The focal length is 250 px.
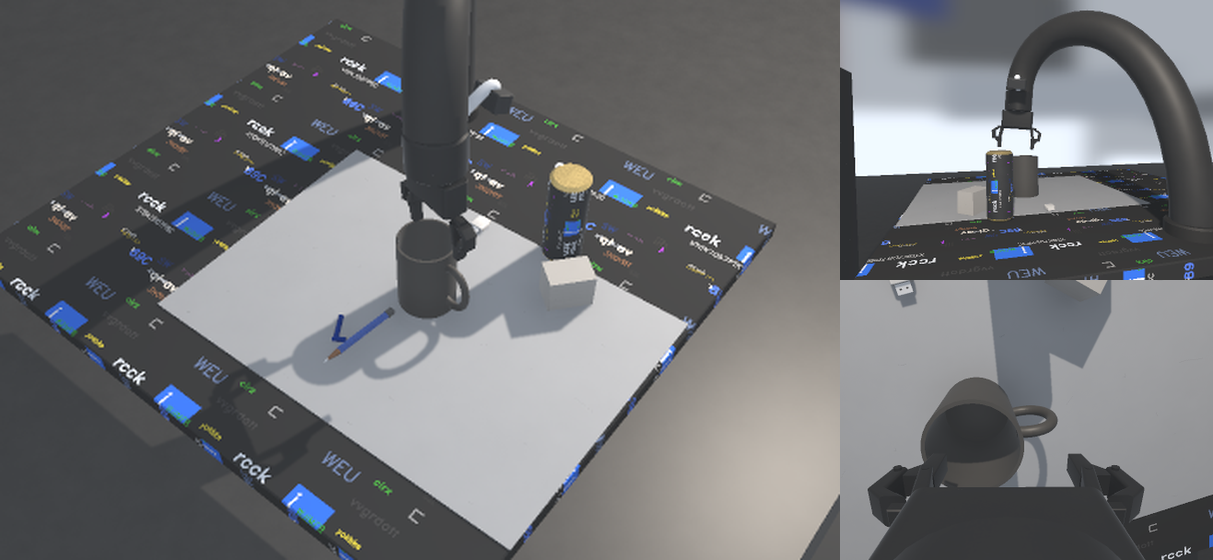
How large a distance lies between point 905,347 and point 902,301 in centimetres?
4.1

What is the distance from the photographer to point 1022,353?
266 millimetres

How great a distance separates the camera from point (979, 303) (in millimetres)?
245

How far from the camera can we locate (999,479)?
0.646 feet

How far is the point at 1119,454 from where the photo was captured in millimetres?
323

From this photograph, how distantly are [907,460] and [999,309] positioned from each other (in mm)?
194

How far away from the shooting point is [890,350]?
244 mm

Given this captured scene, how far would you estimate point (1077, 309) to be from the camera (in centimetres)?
26.1

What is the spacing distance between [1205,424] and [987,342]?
0.941 feet

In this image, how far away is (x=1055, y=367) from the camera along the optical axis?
27.6 cm

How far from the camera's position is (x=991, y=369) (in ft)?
0.872

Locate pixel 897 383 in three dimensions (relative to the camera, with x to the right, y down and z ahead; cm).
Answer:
(-13.5, -3.8, 25.4)

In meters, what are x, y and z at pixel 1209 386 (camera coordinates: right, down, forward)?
(0.217, -0.039, 0.313)

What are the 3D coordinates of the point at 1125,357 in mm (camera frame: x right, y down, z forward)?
(109, -68, 285)

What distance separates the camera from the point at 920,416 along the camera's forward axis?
268 mm
